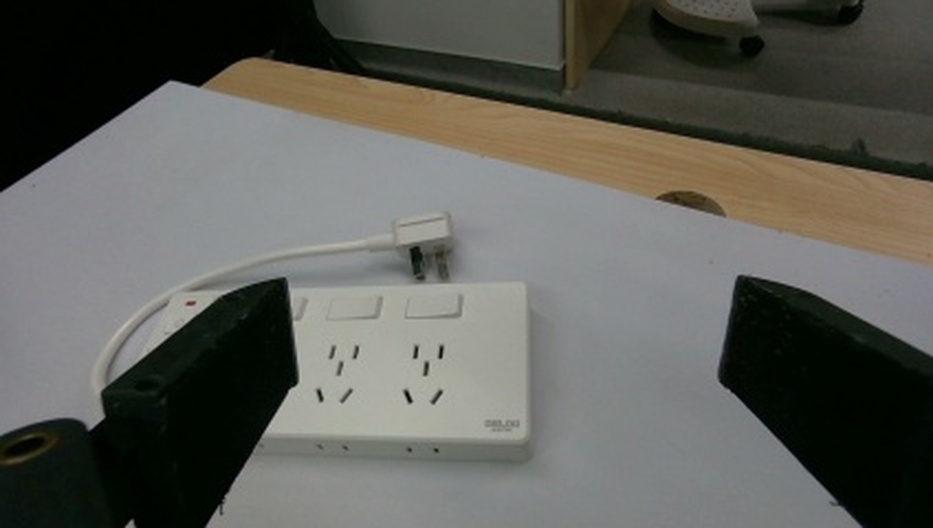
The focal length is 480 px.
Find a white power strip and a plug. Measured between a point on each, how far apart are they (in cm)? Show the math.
White power strip: pixel (412, 390), depth ≈ 22.3 cm
Plug: pixel (423, 232), depth ≈ 27.7 cm
Difference across the image ≈ 7.7 cm
Depth difference = 27.7 − 22.3 = 5.4 cm
Distance = √(difference across the image² + depth difference²) = √(7.7² + 5.4²) = 9.4 cm
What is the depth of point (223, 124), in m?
0.458
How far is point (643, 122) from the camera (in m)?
1.370
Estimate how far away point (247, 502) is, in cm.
22.6
